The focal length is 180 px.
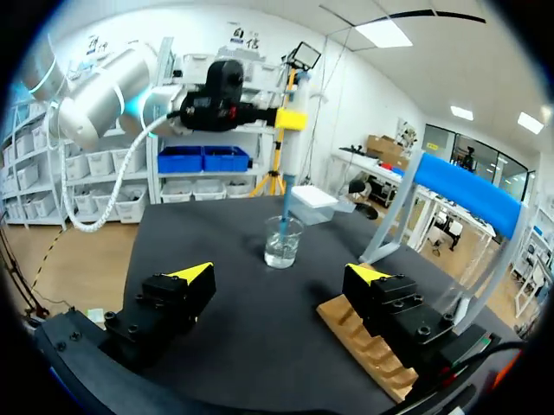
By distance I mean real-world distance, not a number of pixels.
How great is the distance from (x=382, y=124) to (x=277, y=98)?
2.570 meters

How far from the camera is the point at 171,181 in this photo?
5.679ft

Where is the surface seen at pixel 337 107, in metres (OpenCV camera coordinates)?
(0.890, -1.492, 2.511)

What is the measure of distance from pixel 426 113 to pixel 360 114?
3630 mm

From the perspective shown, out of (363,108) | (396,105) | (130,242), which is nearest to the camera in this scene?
(130,242)

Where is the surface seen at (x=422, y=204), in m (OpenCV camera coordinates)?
(3.600, 0.059, 3.602)

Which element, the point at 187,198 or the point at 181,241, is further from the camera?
the point at 187,198

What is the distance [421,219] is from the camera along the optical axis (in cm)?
142.7

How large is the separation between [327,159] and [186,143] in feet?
6.881

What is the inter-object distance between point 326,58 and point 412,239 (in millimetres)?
2693

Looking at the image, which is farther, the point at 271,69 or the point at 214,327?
the point at 271,69

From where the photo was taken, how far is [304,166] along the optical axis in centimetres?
265.0

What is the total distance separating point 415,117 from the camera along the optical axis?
3.649 metres

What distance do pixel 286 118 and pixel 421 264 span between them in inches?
19.51

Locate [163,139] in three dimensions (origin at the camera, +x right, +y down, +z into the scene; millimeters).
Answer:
(-1284, -684, 1613)

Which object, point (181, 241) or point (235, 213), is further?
point (235, 213)

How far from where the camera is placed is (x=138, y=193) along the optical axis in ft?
4.575

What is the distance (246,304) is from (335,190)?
308.2 centimetres

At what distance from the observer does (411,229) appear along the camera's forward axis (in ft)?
7.563

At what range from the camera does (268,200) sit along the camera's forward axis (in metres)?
0.606

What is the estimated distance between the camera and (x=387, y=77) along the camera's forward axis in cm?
267.8

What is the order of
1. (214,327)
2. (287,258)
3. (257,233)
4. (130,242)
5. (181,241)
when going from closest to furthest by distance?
(214,327)
(287,258)
(181,241)
(257,233)
(130,242)

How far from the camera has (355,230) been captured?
0.505 meters
